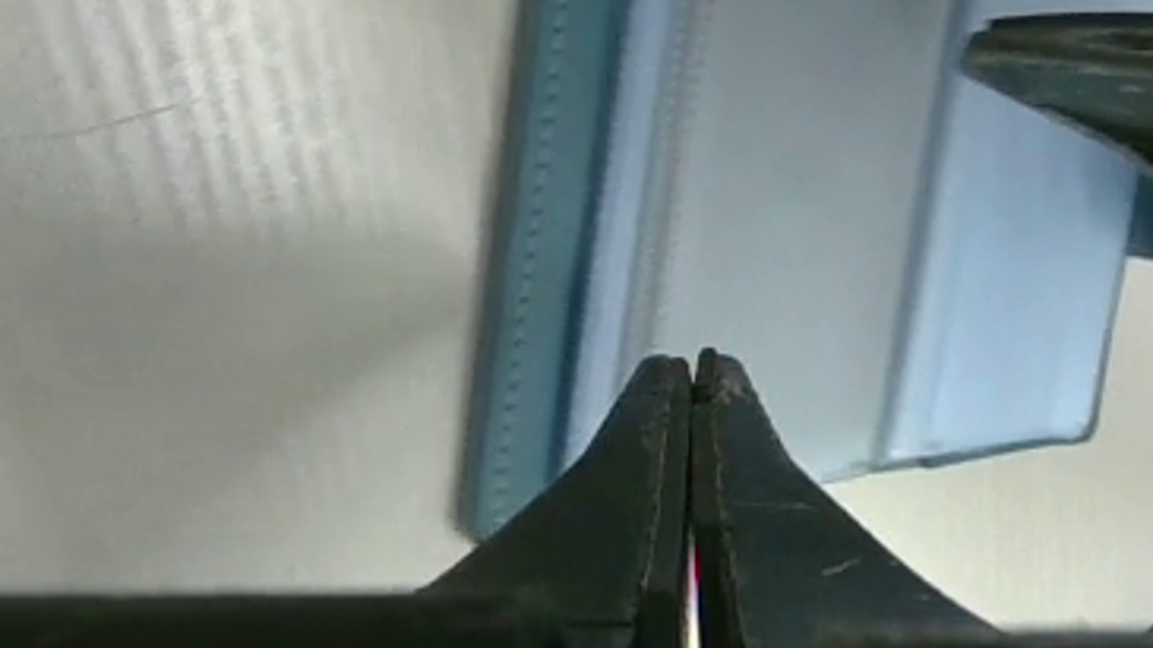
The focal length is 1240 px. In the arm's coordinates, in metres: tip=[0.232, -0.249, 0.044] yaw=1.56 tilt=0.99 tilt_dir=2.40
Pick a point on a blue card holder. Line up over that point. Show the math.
Blue card holder: at (756, 165)
Spot straight below the gripper: (568, 348)
Offset right in the image ≈ 0.033 m
Offset up in the image ≈ 0.021 m
Image right, in the arm's axes = (cos(yaw), sin(yaw)) = (cos(1.56), sin(1.56)) = (0.011, 1.000)
Image up, in the arm's axes = (-sin(yaw), cos(yaw)) = (-1.000, 0.011)
Move = offset right × image right + offset up × image up = 0.033 × (0.011, 1.000) + 0.021 × (-1.000, 0.011) = (-0.021, 0.033) m
New position = tip + move = (0.232, -0.249) + (-0.021, 0.033) = (0.211, -0.216) m
Distance to move = √((-0.021)² + 0.033²) = 0.039 m
Lined up already (within 0.02 m)? 0.039 ≥ 0.02, so no
